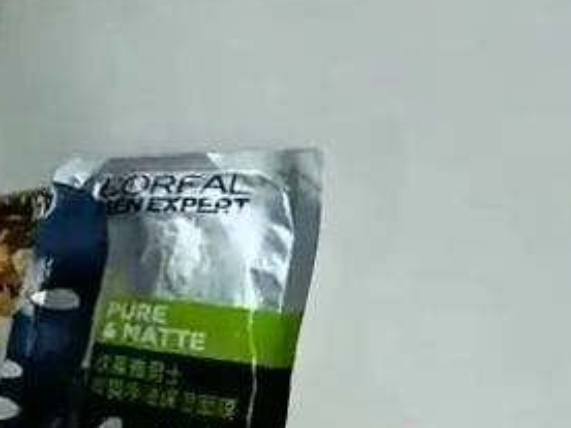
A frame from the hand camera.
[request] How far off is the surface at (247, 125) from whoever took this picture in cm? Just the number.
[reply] 18.1
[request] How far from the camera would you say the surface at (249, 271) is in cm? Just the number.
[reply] 14.7
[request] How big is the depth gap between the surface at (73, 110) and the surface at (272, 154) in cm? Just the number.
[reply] 3.4
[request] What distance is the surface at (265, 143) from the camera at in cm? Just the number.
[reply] 17.5
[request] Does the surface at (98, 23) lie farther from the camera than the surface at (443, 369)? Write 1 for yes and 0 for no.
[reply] 1
